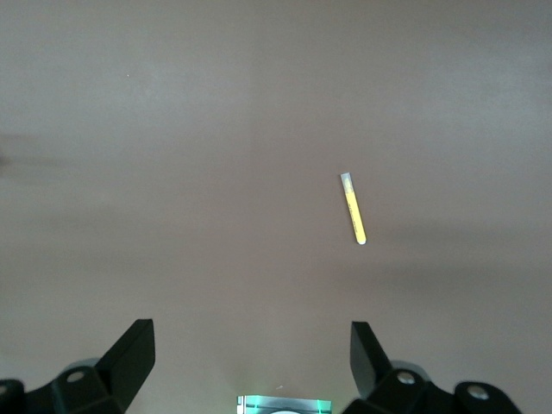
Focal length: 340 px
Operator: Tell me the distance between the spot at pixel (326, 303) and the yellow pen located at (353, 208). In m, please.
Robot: Approx. 0.188 metres.
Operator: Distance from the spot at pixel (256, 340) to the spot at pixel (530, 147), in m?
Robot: Approx. 0.601 metres.
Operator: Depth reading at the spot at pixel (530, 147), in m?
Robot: Approx. 0.559 metres.
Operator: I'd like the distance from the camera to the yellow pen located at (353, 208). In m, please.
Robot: Approx. 0.592 metres.
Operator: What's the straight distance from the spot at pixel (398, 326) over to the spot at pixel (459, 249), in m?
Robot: Approx. 0.182 metres.
